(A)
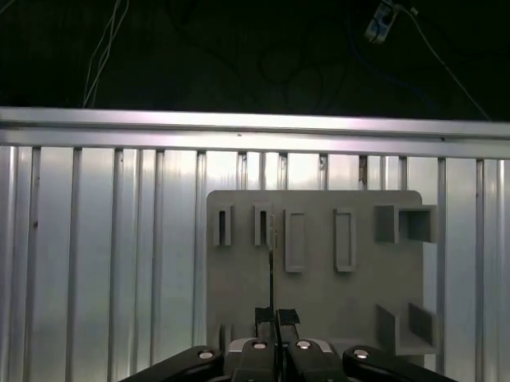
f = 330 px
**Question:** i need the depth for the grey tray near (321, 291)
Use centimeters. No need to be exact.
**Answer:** 31 centimetres

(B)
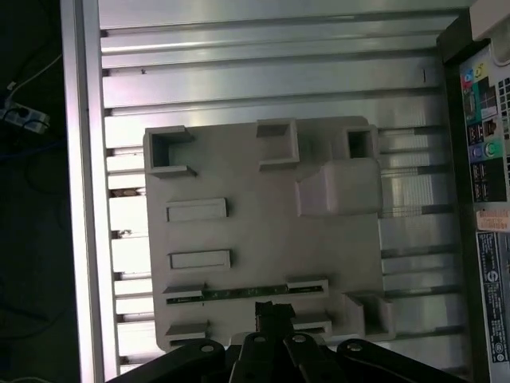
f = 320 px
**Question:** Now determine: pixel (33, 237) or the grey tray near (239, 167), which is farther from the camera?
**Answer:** Pixel (33, 237)

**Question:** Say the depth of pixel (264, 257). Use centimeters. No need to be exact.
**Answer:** 30 centimetres

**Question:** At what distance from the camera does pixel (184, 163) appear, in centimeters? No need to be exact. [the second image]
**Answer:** 30 centimetres

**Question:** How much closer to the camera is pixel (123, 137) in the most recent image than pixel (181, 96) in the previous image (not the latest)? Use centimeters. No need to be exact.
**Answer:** 85 centimetres

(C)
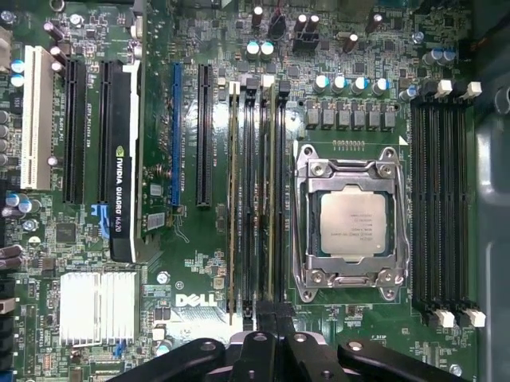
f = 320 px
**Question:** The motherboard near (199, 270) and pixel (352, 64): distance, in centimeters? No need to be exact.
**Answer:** 17 centimetres

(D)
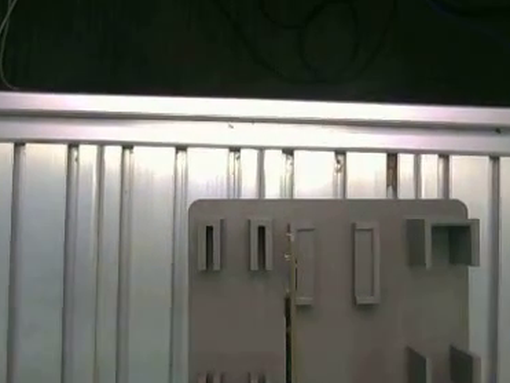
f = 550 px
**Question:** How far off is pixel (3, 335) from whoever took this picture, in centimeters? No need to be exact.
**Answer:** 40 centimetres

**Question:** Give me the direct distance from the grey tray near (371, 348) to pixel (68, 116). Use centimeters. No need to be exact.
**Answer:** 28 centimetres

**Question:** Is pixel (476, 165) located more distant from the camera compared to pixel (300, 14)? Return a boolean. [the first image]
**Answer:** False

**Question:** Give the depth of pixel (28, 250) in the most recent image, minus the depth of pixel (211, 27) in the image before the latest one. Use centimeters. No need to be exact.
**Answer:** 19 centimetres

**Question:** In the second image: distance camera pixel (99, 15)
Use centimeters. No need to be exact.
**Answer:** 31 centimetres

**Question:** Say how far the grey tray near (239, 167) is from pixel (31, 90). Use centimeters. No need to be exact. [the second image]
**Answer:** 120 centimetres

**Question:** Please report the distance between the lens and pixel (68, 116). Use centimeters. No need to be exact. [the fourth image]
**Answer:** 41 centimetres

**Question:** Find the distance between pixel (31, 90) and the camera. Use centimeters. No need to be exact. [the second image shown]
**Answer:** 113 centimetres

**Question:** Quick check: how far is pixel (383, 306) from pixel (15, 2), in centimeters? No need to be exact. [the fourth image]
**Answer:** 118 centimetres

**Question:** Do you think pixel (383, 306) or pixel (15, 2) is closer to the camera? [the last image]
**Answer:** Pixel (383, 306)

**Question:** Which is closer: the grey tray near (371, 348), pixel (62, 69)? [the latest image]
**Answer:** The grey tray near (371, 348)

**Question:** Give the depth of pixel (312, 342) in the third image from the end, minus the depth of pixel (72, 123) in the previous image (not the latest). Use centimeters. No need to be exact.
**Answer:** -9 centimetres

